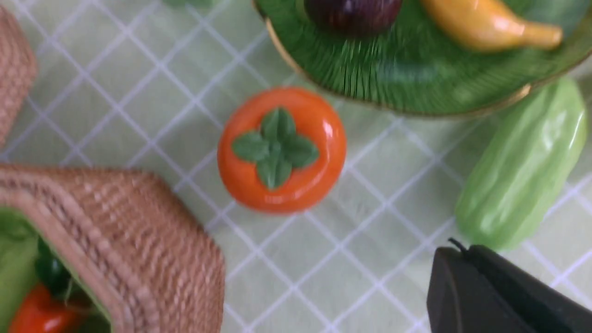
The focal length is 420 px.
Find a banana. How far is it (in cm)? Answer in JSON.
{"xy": [479, 22], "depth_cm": 24.7}
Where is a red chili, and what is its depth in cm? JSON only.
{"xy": [44, 316], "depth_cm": 25.9}
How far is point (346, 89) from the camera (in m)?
0.266
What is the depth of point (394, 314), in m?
0.294
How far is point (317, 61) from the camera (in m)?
0.273
